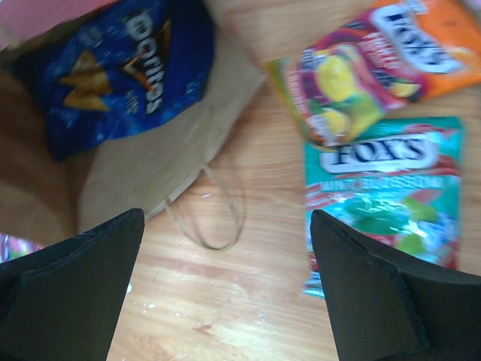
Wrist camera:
> Suppose a robot drags the orange-red packet seen at (408, 52) a little to the left. Relative to the image, is that toward the centre or away from the centre?
toward the centre
> Turn this photo 90° to the right: does the orange-red packet seen at (408, 52) end up above or below the thin beige loop handle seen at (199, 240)?
below
> A person stands in front of the camera, facing it. Which of their hands, right or left, is farther from the blue chip bag seen at (134, 67)?
left
> Moving the blue chip bag seen at (134, 67) the greatest distance sideways to touch a side border, which border, left or right, would it touch?
right
> If you scatter-plot the objects' pixel coordinates on matplotlib's default y-up axes without inverting them, which of the thin beige loop handle or the orange-red packet seen at (408, 52) is plotted lower?
the orange-red packet
